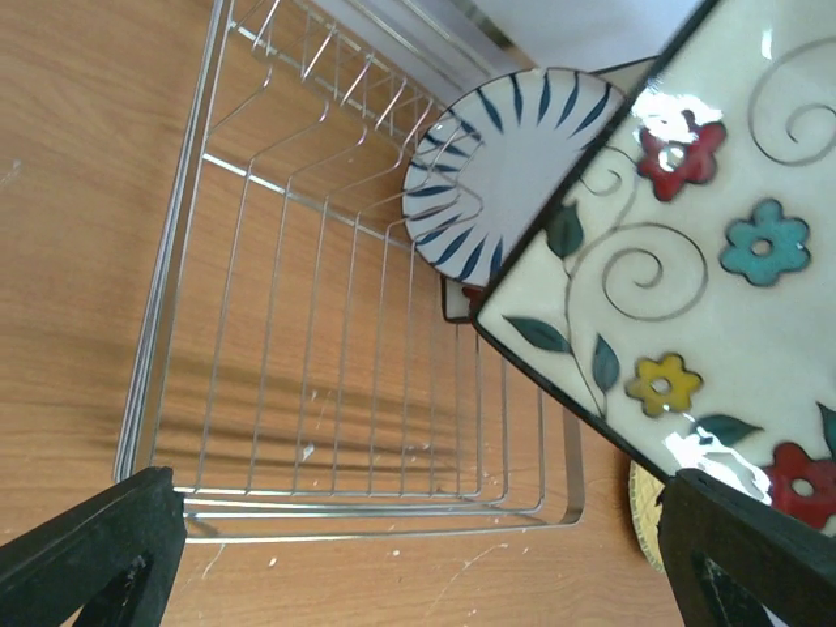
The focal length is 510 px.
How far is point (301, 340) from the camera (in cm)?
36.4
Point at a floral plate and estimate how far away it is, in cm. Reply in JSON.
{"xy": [662, 297], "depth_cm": 24.9}
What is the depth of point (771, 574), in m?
0.065
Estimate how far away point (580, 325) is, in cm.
26.5
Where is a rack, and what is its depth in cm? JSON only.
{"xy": [308, 395], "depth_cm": 35.9}
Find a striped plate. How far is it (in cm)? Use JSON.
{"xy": [500, 149], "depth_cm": 43.0}
